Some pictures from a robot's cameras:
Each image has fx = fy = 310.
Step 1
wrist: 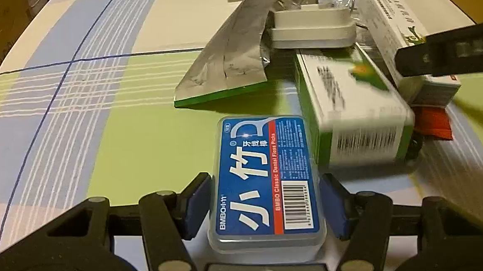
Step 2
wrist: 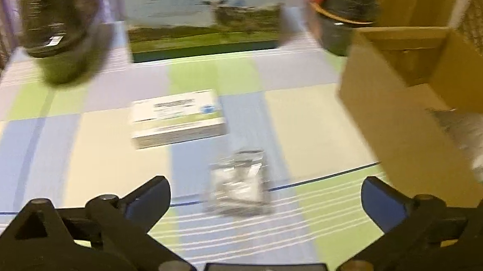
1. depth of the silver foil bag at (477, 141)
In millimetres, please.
Approx. 281 mm.
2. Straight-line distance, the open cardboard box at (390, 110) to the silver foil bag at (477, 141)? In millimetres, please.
Approx. 117 mm.
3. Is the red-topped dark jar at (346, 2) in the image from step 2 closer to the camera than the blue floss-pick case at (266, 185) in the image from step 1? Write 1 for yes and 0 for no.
0
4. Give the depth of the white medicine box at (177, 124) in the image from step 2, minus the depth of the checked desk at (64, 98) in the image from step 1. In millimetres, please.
147 mm.
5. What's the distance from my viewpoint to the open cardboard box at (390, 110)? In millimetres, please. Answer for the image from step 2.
Approx. 361 mm.
